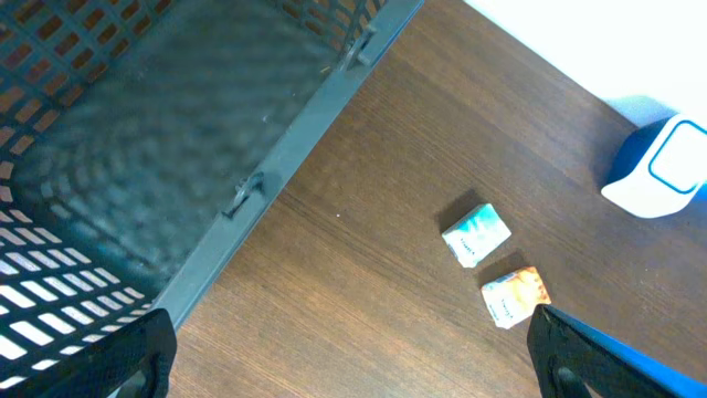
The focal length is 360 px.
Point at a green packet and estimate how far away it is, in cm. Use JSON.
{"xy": [479, 231], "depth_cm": 46.1}
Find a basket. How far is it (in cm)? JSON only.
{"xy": [175, 98], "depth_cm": 42.4}
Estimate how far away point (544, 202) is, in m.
0.519
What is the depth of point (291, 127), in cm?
18.8
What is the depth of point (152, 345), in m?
0.087
